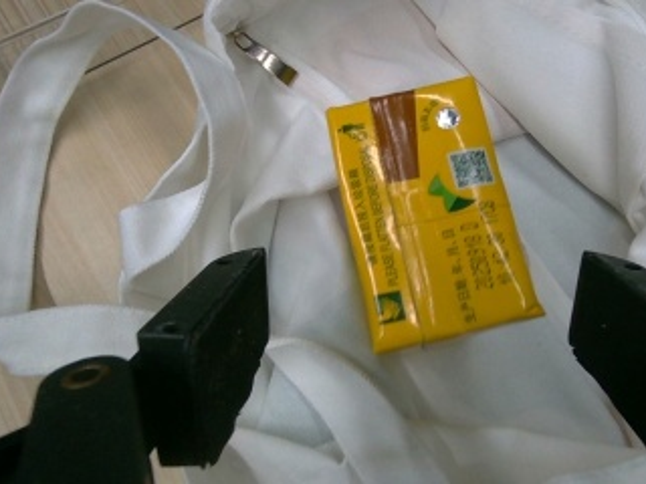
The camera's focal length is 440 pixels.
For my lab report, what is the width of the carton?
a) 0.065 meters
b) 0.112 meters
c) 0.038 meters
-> c)
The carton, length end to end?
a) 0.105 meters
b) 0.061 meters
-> b)
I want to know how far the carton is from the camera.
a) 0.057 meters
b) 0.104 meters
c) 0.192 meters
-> b)
